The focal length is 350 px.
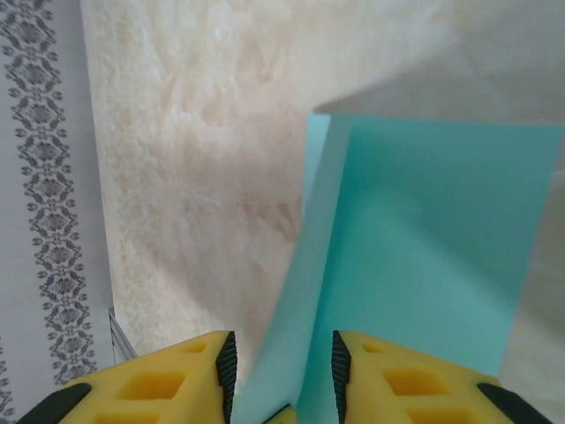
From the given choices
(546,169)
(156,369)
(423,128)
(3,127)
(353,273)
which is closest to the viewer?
(156,369)

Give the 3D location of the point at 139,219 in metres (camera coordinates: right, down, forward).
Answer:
(-0.169, 0.004, 0.411)

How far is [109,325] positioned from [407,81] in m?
0.719

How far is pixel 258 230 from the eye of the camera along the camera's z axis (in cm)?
20.8

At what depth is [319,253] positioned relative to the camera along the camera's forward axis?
0.549 feet

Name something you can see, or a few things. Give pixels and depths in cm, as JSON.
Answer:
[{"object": "paper plane", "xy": [424, 247], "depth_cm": 12.3}]

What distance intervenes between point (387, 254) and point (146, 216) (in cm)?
31.7

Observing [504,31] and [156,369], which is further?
[504,31]

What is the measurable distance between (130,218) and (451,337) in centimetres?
41.9

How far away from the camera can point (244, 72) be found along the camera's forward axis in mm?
198

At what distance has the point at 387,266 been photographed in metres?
0.137

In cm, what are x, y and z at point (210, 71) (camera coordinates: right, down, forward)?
(-4.8, -9.5, 23.0)

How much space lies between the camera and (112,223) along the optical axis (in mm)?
536

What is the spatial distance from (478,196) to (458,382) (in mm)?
63

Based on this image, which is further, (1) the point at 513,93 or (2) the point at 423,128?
(2) the point at 423,128

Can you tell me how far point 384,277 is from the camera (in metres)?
0.139

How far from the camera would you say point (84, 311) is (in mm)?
640

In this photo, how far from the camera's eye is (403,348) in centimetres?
7.8
